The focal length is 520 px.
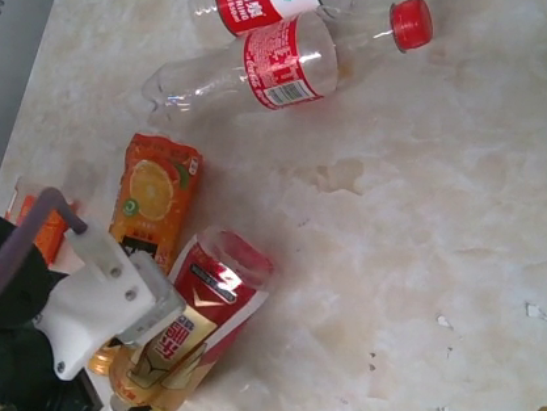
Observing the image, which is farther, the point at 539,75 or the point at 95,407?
the point at 539,75

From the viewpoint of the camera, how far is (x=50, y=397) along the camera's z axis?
0.268 meters

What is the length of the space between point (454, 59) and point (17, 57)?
641mm

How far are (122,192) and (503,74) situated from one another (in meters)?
0.295

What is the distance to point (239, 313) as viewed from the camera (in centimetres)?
34.0

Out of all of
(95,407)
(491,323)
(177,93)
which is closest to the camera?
(95,407)

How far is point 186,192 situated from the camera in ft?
1.431

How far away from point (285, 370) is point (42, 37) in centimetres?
58.6

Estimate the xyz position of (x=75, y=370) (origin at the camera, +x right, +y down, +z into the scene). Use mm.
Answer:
(-103, 86, 263)

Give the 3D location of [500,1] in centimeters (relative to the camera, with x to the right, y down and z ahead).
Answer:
(15.0, -13.4, 34.7)

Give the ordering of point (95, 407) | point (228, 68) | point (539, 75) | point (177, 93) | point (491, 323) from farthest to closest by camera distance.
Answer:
point (177, 93) > point (228, 68) > point (539, 75) > point (491, 323) > point (95, 407)

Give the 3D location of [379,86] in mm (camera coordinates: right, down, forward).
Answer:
(78, -87, 383)

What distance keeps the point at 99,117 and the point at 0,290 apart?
423mm

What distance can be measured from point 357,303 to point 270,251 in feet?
0.279

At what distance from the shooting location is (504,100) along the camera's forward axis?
328mm

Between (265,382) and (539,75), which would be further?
(265,382)

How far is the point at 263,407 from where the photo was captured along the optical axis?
14.49 inches

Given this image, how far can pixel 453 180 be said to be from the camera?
1.092ft

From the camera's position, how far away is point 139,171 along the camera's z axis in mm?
420

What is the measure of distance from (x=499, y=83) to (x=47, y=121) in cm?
52.9

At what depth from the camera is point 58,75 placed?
659 millimetres

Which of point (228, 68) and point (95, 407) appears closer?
point (95, 407)

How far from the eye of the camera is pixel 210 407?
39.4 centimetres
